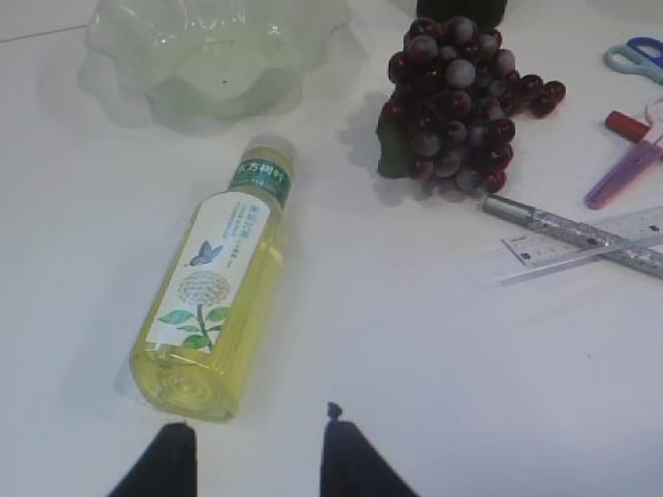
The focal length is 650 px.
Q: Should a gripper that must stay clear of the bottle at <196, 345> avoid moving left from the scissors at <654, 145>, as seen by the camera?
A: yes
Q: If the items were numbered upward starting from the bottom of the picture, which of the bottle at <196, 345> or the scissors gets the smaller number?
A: the bottle
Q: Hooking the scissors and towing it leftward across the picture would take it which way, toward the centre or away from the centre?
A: toward the centre
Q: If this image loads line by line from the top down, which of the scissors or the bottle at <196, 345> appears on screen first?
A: the scissors
